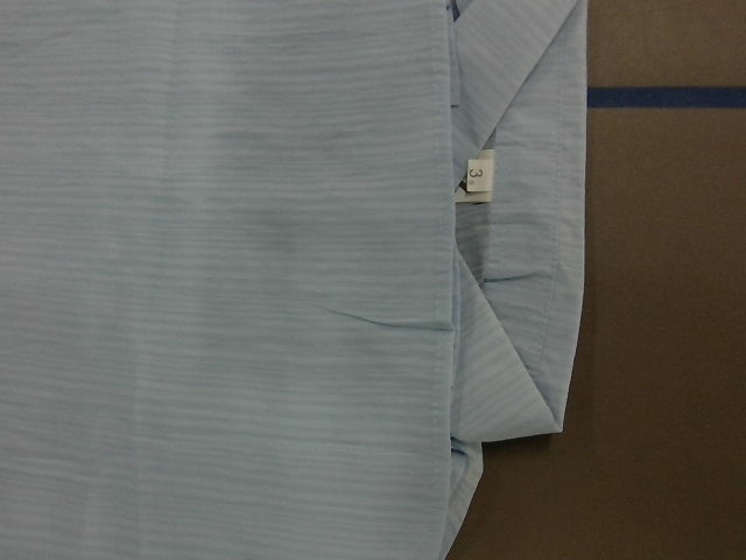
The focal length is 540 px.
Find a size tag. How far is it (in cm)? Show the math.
Pixel: (474, 189)
Edge pixels: (474, 159), (474, 202)
Apparent size = 202 - 159 = 43 px
Physical size: about 2.0 cm
Distance from the camera = focal length * physical size / apparent size = 540 * 2.0 / 43 = 25.1 cm
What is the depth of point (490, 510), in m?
0.235
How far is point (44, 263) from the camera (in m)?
0.287
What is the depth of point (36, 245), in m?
0.289
